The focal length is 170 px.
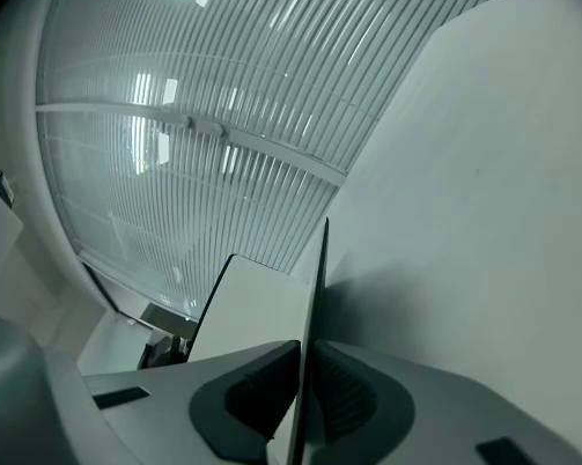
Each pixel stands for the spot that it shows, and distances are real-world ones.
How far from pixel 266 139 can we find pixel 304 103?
5.17 inches

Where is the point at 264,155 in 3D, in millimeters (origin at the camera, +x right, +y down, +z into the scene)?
(-75, -214, 470)

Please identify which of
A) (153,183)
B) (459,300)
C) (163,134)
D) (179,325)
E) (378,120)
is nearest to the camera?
(459,300)

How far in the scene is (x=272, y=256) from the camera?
0.64 meters

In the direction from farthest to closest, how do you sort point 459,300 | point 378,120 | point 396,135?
point 378,120
point 396,135
point 459,300

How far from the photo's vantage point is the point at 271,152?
0.42 m

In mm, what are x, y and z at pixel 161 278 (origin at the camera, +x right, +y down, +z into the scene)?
(-767, 251, 886)

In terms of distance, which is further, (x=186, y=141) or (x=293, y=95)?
(x=186, y=141)

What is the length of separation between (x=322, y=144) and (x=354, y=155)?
0.290ft

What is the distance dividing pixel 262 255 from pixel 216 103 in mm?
508

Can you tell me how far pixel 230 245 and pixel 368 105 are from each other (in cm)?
61.9

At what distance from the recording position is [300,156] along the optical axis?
1.358 feet

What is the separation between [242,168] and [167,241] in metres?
0.52

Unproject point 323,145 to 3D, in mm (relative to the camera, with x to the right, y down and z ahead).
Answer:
(81, -227, 427)

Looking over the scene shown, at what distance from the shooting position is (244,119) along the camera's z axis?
1.410 feet

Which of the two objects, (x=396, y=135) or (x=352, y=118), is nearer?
(x=396, y=135)

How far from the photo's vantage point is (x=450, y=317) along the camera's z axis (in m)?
0.07

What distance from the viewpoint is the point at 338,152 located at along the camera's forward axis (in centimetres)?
42.8

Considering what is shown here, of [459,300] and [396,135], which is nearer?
[459,300]

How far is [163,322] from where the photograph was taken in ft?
6.34

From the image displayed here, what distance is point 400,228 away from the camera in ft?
0.50

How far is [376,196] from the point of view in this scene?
232 millimetres

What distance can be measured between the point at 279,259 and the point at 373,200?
0.46m
